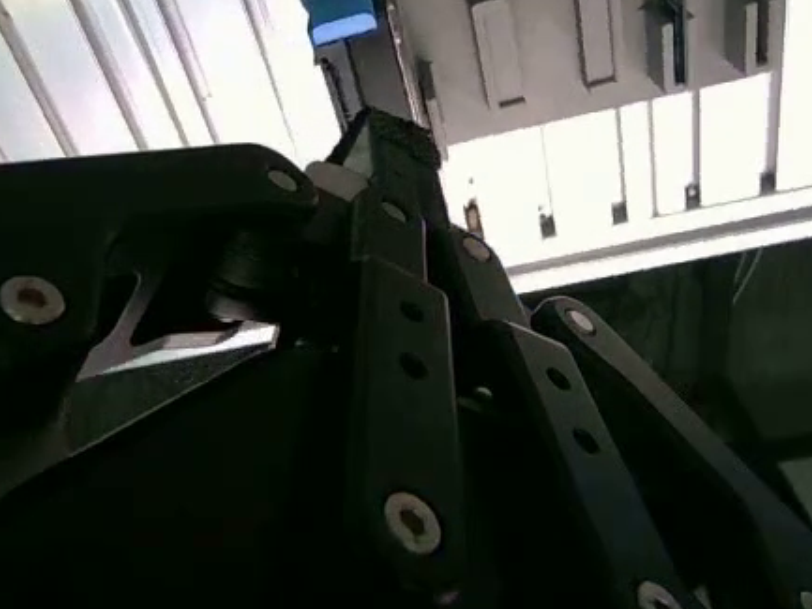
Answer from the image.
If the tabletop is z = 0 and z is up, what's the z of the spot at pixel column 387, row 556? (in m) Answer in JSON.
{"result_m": 0.311}
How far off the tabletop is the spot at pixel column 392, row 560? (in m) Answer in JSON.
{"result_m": 0.311}
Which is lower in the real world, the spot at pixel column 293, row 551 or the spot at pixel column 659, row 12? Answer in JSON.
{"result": "spot at pixel column 659, row 12"}
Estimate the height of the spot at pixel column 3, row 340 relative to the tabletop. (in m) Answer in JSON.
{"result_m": 0.297}
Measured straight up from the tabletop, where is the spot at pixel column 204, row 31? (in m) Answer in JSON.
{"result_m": 0.000}
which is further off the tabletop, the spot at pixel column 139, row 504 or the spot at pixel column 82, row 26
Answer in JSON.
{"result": "spot at pixel column 139, row 504"}
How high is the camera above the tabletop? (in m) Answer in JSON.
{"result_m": 0.345}
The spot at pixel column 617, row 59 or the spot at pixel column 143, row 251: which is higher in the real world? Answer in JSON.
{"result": "spot at pixel column 143, row 251"}
